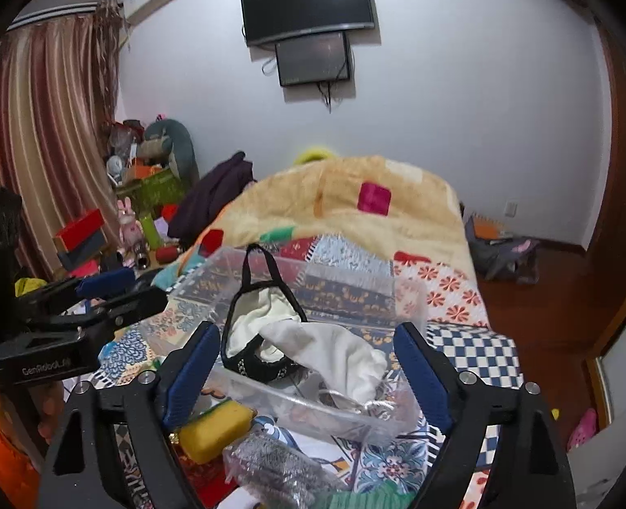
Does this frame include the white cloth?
yes
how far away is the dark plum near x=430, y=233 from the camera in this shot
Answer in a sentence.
This photo doesn't show any dark plum.
